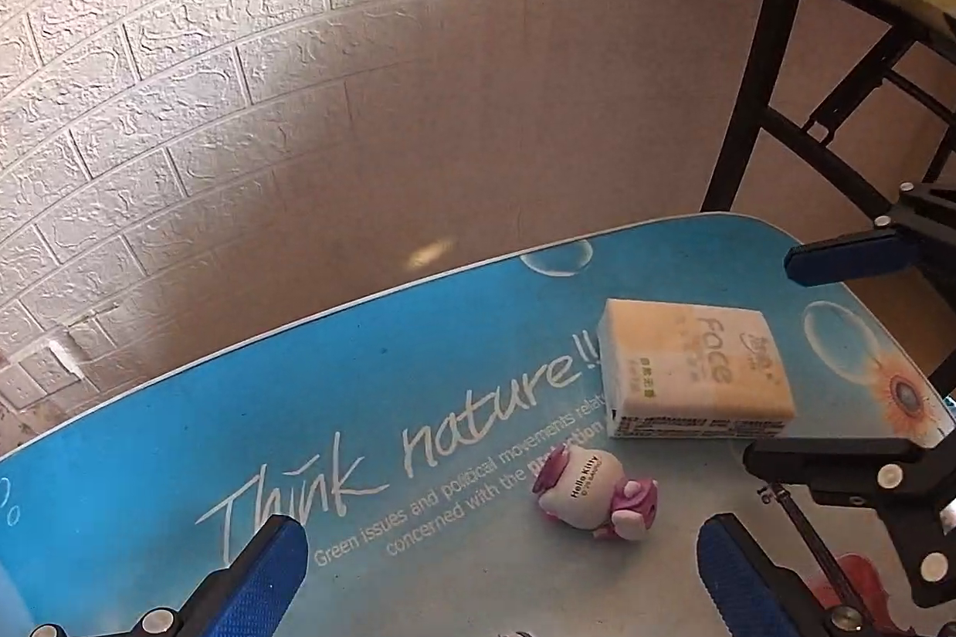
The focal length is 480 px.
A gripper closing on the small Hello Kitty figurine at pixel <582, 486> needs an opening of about 0.022 metres.
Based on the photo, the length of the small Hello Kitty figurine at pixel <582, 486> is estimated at 0.034 metres.
